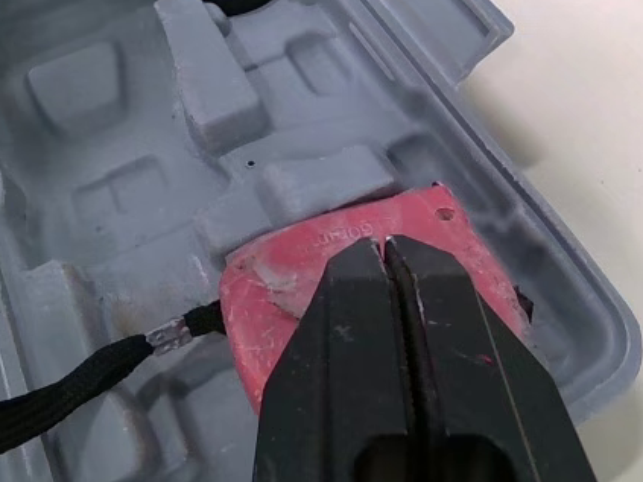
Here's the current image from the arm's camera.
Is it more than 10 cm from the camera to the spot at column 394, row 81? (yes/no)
Yes
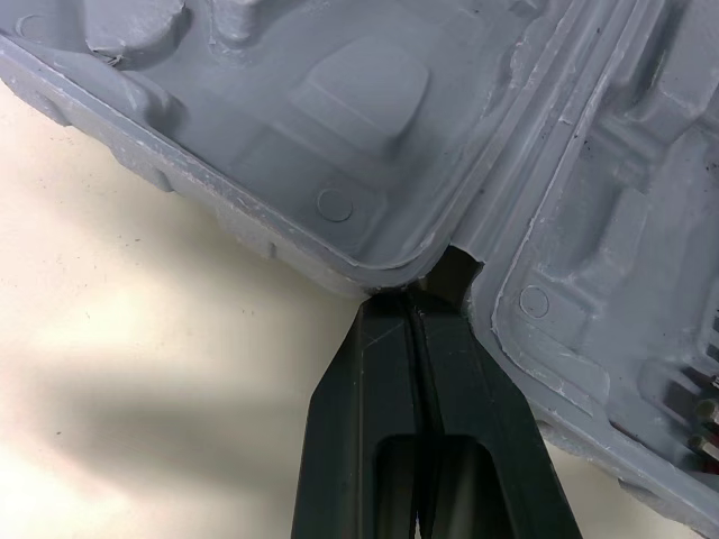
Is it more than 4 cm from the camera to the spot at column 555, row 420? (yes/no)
Yes
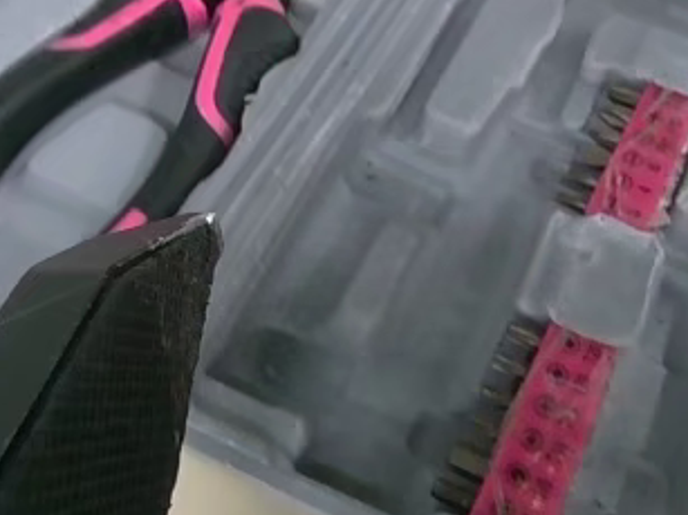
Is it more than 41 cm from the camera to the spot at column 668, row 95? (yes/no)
No
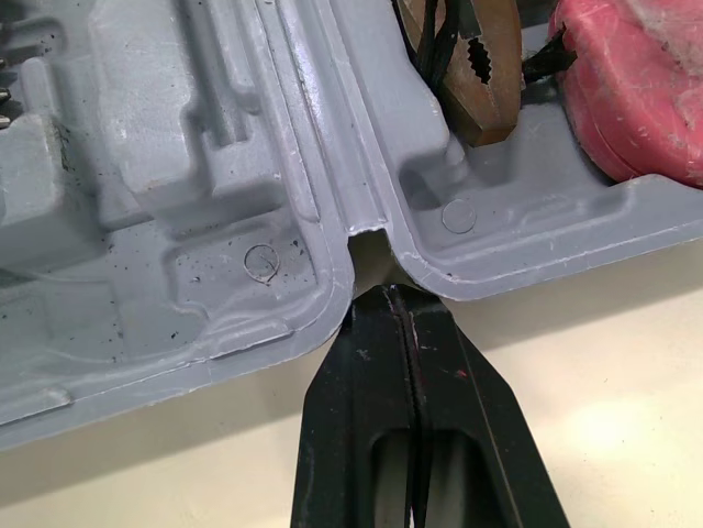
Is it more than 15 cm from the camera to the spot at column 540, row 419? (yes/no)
No
